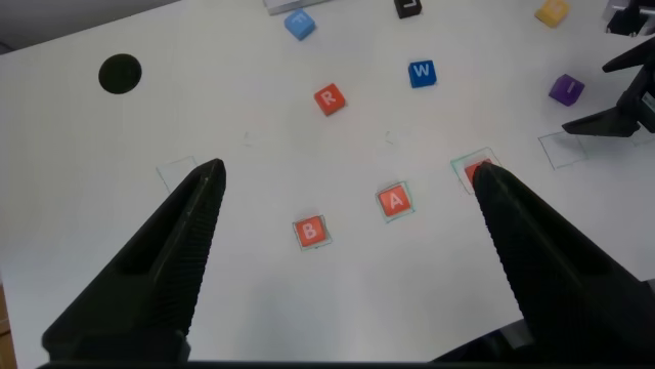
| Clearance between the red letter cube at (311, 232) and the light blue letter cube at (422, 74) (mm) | 210 millimetres |
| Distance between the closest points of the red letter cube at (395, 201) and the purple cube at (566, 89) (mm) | 228 millimetres |
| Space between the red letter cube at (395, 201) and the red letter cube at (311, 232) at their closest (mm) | 73 millimetres |
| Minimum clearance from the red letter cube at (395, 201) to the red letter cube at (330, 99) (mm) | 118 millimetres |
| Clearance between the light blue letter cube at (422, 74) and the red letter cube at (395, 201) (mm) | 128 millimetres |
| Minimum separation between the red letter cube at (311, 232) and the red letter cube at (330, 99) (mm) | 128 millimetres |
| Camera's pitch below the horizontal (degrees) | 80 deg |
